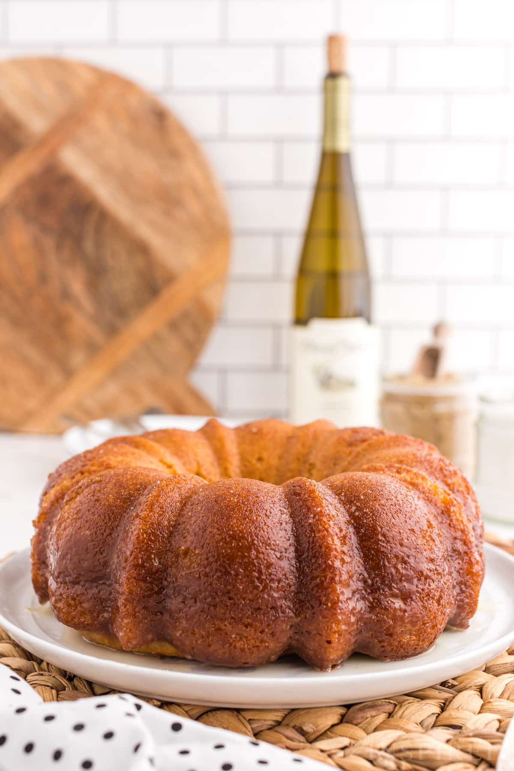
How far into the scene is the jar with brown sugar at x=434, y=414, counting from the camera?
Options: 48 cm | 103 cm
103 cm

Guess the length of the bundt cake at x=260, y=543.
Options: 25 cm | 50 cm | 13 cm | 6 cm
25 cm

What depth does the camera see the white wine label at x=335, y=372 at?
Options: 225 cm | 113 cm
113 cm

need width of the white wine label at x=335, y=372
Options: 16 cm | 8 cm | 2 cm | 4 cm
8 cm

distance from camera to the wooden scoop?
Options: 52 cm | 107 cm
107 cm

